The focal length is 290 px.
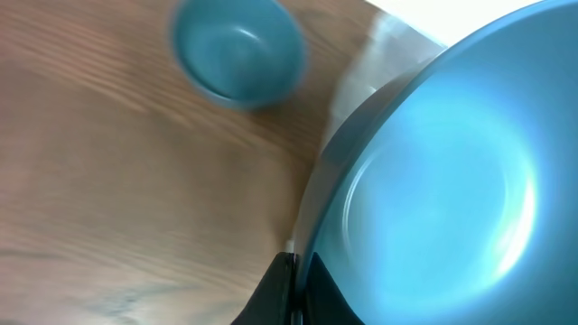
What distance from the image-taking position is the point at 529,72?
0.391 ft

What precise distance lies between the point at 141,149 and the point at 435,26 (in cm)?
56.8

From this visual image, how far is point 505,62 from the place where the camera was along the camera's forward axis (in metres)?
0.119

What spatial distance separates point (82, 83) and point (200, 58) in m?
0.145

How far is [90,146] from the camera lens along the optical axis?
0.334 metres

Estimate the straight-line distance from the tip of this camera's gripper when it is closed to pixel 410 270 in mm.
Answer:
85

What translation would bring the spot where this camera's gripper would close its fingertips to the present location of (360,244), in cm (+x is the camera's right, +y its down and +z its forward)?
(3.5, 0.6, 4.7)

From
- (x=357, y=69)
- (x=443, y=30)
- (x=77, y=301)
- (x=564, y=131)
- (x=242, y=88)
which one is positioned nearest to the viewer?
(x=564, y=131)

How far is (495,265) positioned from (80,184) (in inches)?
15.01

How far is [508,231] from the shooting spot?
150 millimetres

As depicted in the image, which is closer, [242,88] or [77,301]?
[77,301]

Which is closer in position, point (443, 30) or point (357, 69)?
point (357, 69)

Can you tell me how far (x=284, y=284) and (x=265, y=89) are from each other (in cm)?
38.0

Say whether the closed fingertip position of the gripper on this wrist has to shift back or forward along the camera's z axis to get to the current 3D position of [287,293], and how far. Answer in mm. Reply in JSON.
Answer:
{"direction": "back", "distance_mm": 28}

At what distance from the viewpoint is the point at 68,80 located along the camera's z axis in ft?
1.122

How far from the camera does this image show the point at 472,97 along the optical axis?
0.429ft

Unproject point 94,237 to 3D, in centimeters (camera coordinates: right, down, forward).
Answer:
(-21.3, 8.1, 31.4)

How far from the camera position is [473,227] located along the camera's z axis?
0.149 m

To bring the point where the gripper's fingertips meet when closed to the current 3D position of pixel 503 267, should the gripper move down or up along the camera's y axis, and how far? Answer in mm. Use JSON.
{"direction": "down", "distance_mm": 20}

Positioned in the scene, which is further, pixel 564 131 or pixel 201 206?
pixel 201 206

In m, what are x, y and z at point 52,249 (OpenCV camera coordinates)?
(-0.247, 0.089, 0.300)

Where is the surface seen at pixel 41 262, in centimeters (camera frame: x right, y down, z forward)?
(-25.3, 10.1, 29.5)

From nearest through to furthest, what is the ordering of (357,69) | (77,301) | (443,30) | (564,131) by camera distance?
(564,131) < (77,301) < (357,69) < (443,30)

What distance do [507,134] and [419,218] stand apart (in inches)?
2.25

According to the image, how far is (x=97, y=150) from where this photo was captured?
335 mm

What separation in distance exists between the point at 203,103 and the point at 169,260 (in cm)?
20.1

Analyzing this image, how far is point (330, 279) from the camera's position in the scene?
0.072 metres
